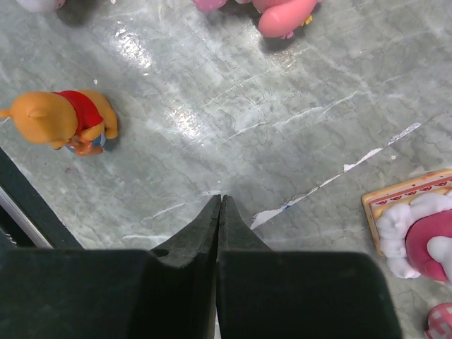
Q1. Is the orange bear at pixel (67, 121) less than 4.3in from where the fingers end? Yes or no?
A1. yes

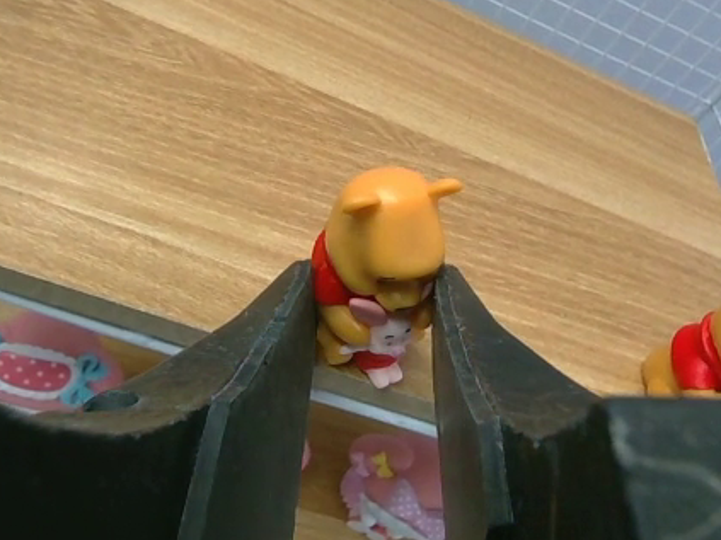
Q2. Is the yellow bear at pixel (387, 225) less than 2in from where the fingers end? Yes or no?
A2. yes

